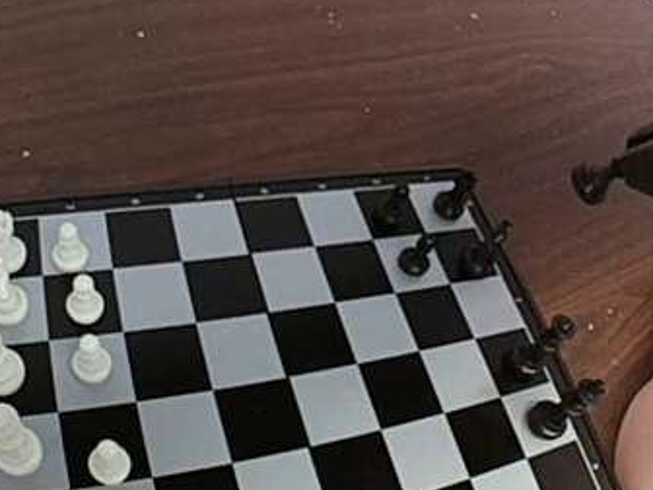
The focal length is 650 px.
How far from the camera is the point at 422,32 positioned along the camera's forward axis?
482 mm

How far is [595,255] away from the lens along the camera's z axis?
38.9 cm

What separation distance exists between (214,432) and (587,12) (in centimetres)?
55.9

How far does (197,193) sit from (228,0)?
0.195m

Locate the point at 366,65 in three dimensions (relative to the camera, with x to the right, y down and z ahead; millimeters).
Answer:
(28, -123, 438)

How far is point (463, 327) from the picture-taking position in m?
0.310

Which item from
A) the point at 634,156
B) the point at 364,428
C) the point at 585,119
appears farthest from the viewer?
the point at 585,119

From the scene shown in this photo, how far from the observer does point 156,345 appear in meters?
0.263

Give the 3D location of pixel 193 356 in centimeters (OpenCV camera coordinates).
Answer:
(-5.5, 4.7, 26.5)

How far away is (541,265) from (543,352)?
3.59 inches

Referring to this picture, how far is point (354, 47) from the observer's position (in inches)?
17.53

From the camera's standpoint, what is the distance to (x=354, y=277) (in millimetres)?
311

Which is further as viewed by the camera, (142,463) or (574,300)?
(574,300)

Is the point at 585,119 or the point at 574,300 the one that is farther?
the point at 585,119

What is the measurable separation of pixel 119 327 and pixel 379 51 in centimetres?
28.4

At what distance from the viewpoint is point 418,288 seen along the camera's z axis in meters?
0.317

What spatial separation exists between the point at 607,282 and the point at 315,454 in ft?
0.737

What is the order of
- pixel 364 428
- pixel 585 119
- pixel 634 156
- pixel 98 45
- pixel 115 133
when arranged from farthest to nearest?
1. pixel 585 119
2. pixel 98 45
3. pixel 115 133
4. pixel 364 428
5. pixel 634 156

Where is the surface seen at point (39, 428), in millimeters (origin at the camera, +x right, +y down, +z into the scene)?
(-110, 72, 229)

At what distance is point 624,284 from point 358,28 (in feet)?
0.852

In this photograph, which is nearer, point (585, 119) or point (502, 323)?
point (502, 323)

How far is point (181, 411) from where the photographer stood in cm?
25.0

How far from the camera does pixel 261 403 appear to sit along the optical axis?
0.261 meters
